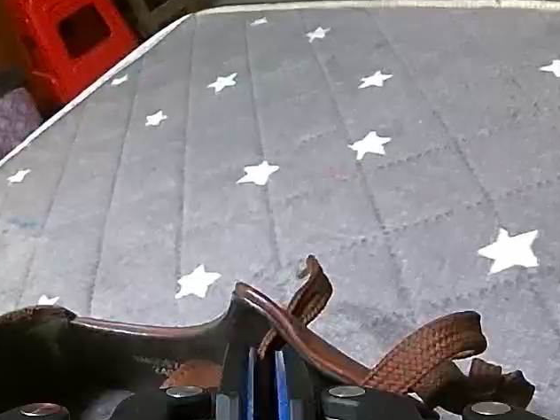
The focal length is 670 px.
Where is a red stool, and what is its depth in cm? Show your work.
Pixel: (71, 29)
Opposite edges: (28, 54), (111, 0)
Span in the image = √((111 − 28)² + (54 − 0)²) = 99 px
True span ≈ 35.4 cm
Distance = focal length × true span / span in the image = 670 × 35.4 / 99 = 239.6 cm
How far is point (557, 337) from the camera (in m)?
0.237
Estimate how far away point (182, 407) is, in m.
0.108
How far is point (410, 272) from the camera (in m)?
0.296
